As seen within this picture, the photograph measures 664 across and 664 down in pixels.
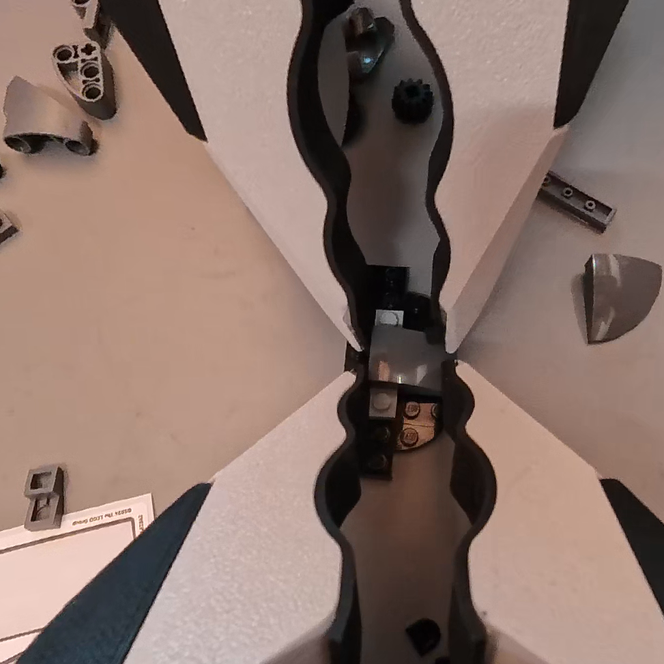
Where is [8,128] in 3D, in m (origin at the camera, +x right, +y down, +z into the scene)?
(-0.095, -0.058, 0.199)

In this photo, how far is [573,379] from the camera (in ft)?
0.500

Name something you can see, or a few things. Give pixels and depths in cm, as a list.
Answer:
- grey curved wedge (619, 296): 15.5 cm
- pale table (108, 398): 16.9 cm
- grey bracket (44, 498): 15.8 cm
- black gear (413, 101): 18.6 cm

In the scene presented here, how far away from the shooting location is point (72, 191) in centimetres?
19.8

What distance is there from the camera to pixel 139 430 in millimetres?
164

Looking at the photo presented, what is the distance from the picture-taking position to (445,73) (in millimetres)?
101

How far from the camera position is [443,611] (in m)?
0.133

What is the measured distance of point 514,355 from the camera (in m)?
0.158

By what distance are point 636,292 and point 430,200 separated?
83 mm

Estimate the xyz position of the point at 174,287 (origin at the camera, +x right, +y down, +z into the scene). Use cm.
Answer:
(-4.5, -1.1, 18.0)

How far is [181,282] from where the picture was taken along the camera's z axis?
18.1cm

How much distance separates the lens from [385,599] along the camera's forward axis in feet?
0.446
